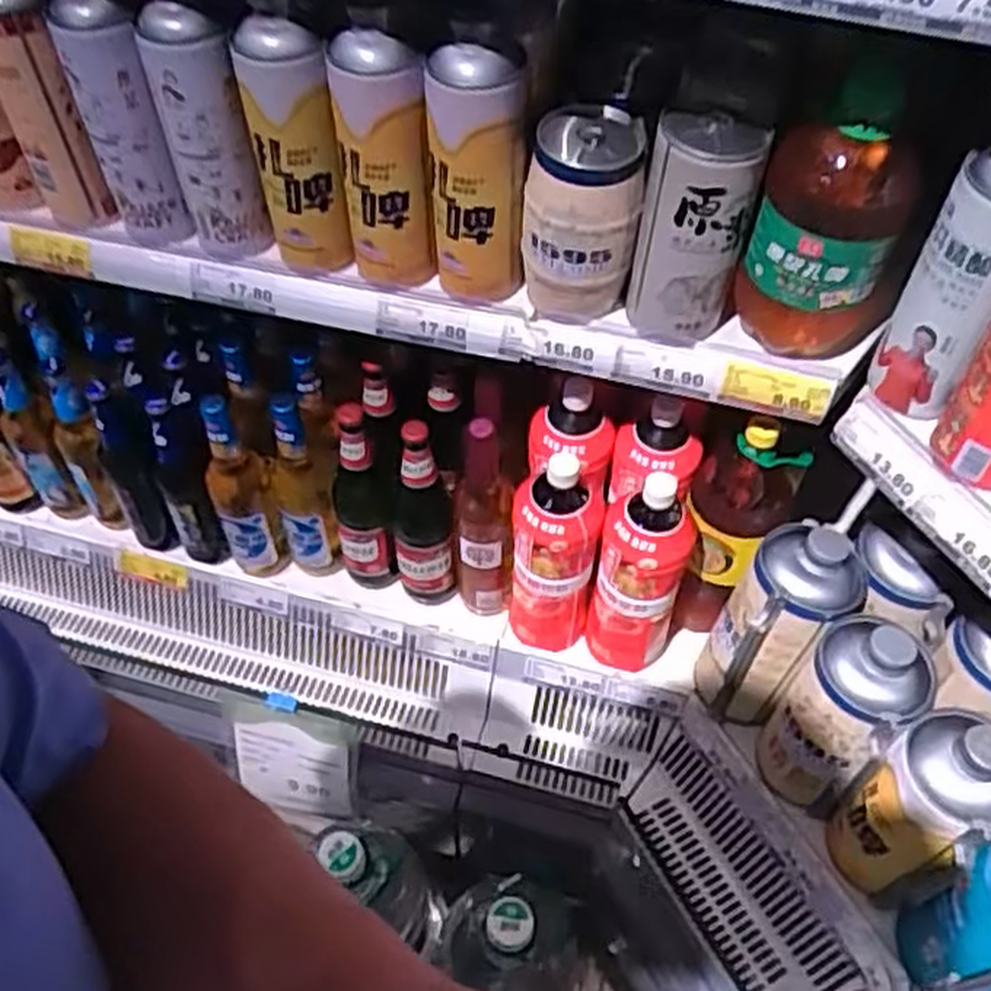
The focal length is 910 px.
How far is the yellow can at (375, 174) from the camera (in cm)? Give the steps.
Edge pixels: (371, 29), (388, 286)
Real size ≈ 22.1 cm
Size in pixels = √((388 − 371)² + (286 − 29)²) = 258 px
Depth = focal length × real size ÷ size in pixels = 910 × 22.1 ÷ 258 = 77.9 cm
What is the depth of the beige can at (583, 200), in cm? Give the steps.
Edge pixels: (593, 104), (571, 320)
Real size ≈ 18.5 cm
Size in pixels = √((593 − 571)² + (320 − 104)²) = 217 px
Depth = focal length × real size ÷ size in pixels = 910 × 18.5 ÷ 217 = 77.6 cm
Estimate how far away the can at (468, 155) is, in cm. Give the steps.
Edge pixels: (475, 44), (475, 300)
Real size ≈ 21.8 cm
Size in pixels = 300 − 44 = 256 px
Depth = focal length × real size ÷ size in pixels = 910 × 21.8 ÷ 256 = 77.5 cm
